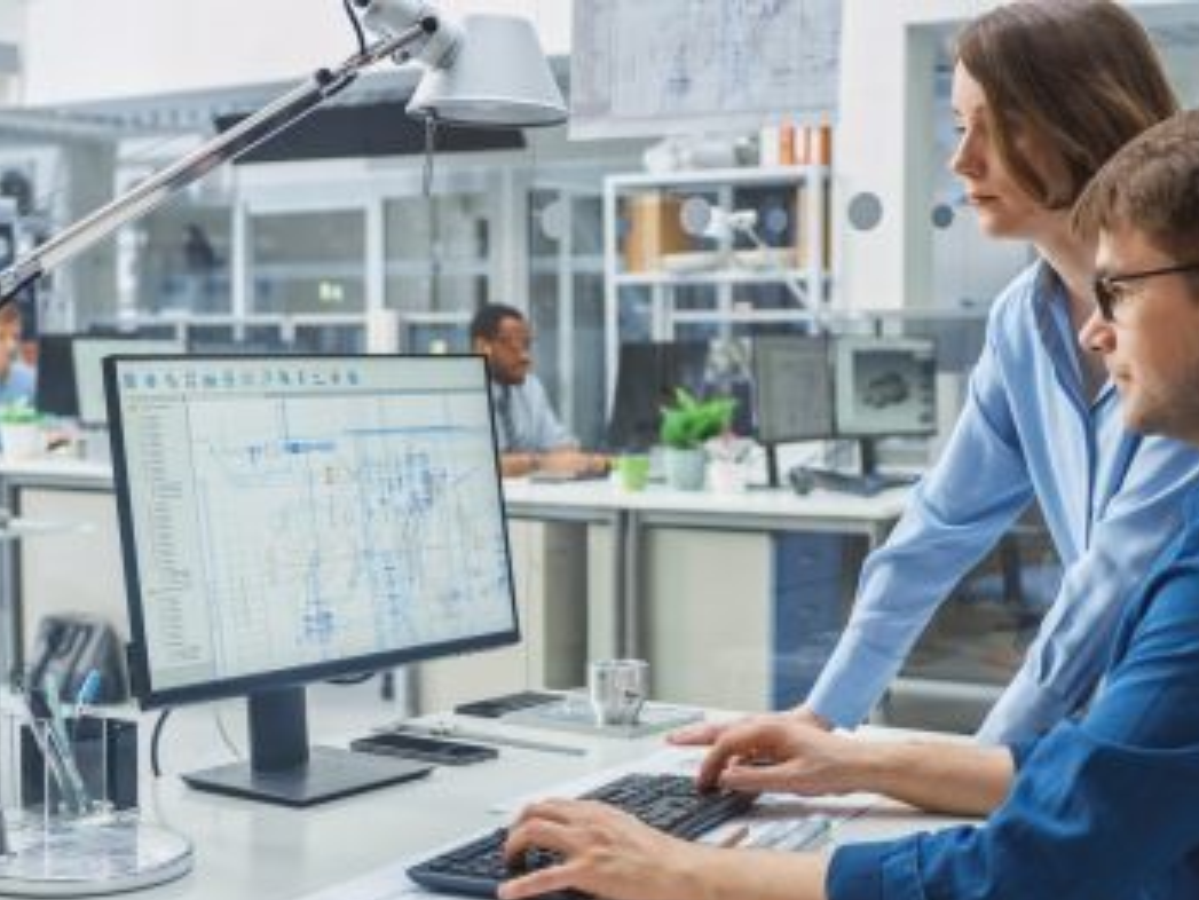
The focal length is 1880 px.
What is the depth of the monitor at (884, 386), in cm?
537.1
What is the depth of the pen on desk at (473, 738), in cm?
211.1
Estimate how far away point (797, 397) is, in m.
5.141
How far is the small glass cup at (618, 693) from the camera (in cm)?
216.6
